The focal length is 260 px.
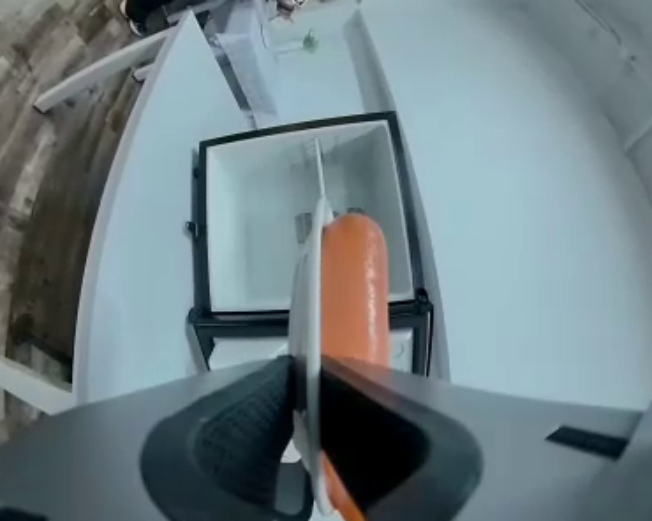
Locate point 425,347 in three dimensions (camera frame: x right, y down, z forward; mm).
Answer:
(185, 164, 483)

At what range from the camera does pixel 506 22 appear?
1.489m

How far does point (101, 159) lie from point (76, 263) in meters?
0.503

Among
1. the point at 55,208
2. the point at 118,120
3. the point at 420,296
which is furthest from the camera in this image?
the point at 118,120

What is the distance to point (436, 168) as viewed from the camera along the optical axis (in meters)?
1.228

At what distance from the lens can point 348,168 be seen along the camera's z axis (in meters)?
0.735

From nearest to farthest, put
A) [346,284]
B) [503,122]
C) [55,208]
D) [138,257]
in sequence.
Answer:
[346,284]
[138,257]
[55,208]
[503,122]

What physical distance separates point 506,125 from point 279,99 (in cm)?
143.9

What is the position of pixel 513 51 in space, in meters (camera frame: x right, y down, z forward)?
(1.437, -1.478, 1.406)

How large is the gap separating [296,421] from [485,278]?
118.1cm

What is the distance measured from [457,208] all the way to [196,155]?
110.1 cm

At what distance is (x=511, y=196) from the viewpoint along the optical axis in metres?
1.155

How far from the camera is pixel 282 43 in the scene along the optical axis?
1684mm

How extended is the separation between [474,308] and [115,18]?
7.586 feet

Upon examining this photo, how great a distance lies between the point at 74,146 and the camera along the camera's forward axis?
0.782 metres

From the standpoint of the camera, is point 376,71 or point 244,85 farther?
point 376,71

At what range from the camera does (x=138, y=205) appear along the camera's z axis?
0.383 m

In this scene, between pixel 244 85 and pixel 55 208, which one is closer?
pixel 55 208

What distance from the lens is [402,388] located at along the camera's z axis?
0.274 feet

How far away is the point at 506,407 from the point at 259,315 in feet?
1.572

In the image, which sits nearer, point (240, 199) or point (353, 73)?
point (240, 199)

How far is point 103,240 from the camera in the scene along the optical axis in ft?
1.029

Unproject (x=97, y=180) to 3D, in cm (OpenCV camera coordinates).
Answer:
(-103.3, -34.1, 92.0)
